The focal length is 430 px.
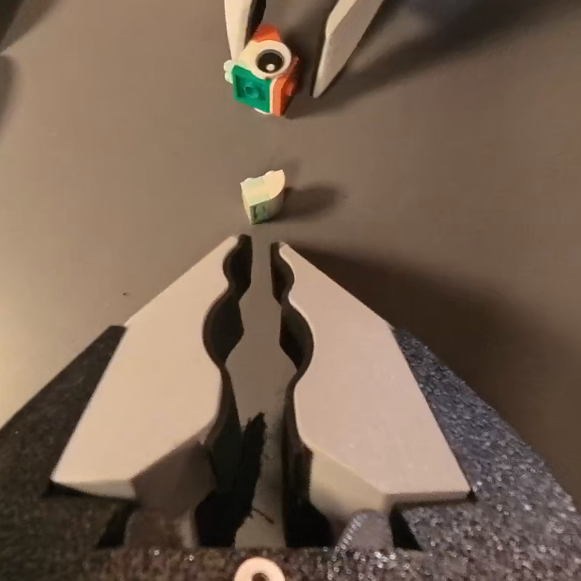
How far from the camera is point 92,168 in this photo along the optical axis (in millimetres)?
167

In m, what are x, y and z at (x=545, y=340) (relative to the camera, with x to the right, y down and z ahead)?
(0.089, 0.018, 0.159)

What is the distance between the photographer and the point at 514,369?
0.156 metres

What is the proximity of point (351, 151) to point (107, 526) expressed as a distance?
15.6 cm

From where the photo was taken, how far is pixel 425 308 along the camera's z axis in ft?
0.525

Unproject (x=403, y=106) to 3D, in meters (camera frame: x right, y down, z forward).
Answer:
(0.046, -0.077, 0.182)

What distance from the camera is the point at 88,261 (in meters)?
0.157

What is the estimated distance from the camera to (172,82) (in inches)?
7.07

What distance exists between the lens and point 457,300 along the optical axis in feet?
0.530

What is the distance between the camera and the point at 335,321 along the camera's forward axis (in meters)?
0.099

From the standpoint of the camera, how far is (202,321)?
0.096 m

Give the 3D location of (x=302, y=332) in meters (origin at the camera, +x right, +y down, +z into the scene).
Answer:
(0.002, 0.009, 0.097)

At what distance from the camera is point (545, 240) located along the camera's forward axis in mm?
170
